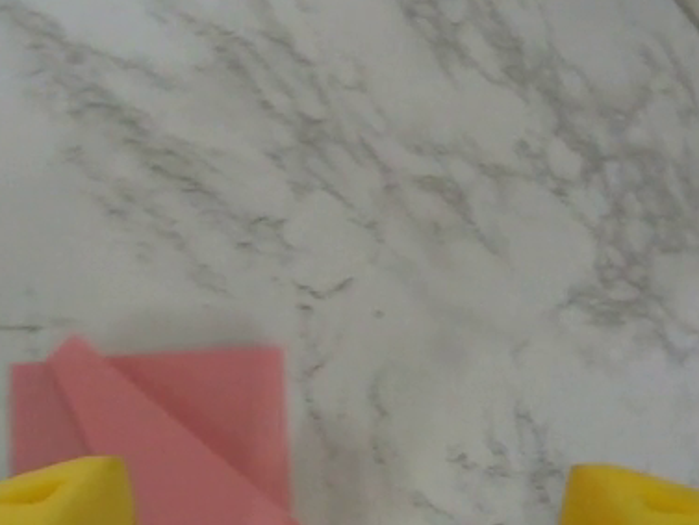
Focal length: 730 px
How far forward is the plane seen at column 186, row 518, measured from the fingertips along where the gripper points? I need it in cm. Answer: roughly 9.6 cm
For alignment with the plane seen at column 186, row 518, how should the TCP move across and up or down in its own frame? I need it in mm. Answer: 53 mm to the left / 112 mm down
